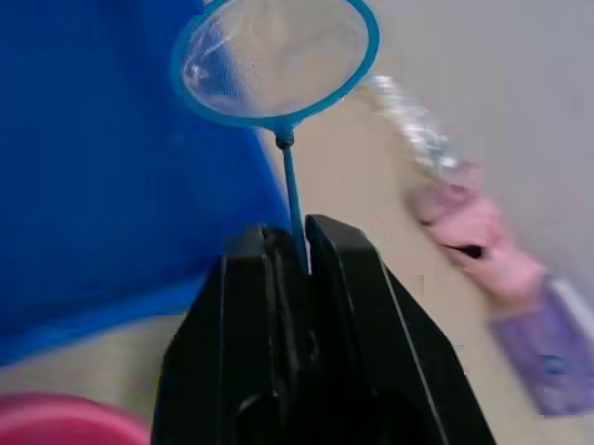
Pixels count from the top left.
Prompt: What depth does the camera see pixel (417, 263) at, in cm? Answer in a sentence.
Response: The distance from the camera to pixel (417, 263) is 45.6 cm.

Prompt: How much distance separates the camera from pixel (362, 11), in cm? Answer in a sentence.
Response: Pixel (362, 11) is at a depth of 16.5 cm.

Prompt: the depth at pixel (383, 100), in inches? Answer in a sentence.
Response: The camera is separated from pixel (383, 100) by 21.1 in.

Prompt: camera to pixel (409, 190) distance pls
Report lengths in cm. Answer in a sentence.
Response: Measured from the camera, pixel (409, 190) is 49.7 cm away.

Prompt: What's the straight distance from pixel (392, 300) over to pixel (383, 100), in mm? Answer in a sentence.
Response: A straight line from pixel (392, 300) to pixel (383, 100) would be 496 mm long.

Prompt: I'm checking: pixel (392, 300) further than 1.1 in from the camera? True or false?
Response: true

